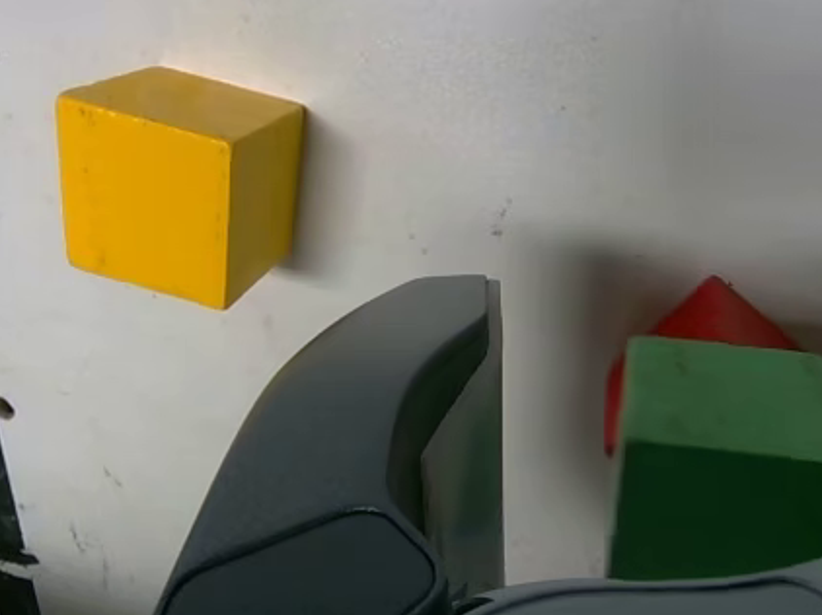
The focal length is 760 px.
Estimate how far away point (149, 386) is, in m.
0.240
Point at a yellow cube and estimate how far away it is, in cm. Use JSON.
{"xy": [178, 164], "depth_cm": 15.9}
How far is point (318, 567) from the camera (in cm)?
7.2
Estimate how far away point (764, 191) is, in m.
0.176
